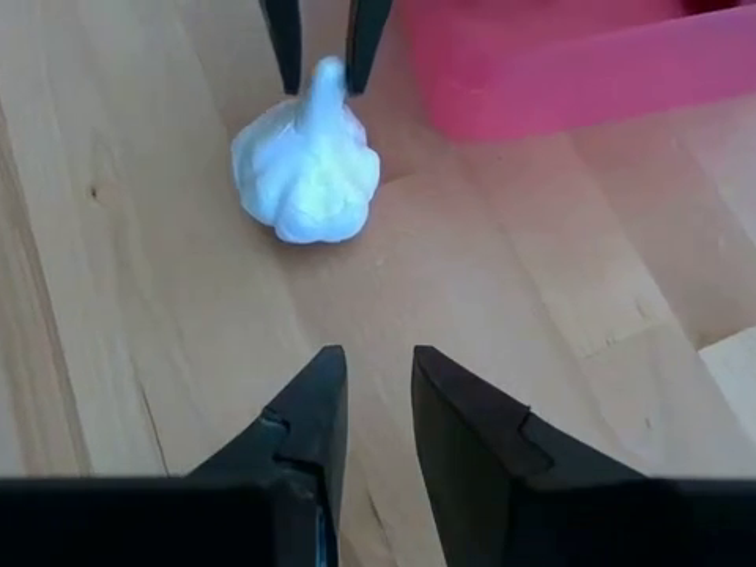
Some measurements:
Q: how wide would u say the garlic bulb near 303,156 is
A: Around 5.1 cm, I'd say.
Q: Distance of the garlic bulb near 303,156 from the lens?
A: Somewhere near 17.9 cm.
